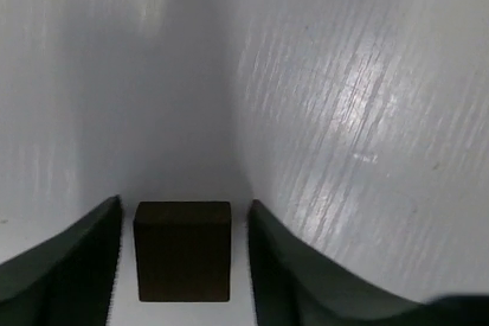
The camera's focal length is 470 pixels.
To fit around the dark brown block, the fingers should spread 3 centimetres.
Measured from the camera, the dark brown block is 14 centimetres away.
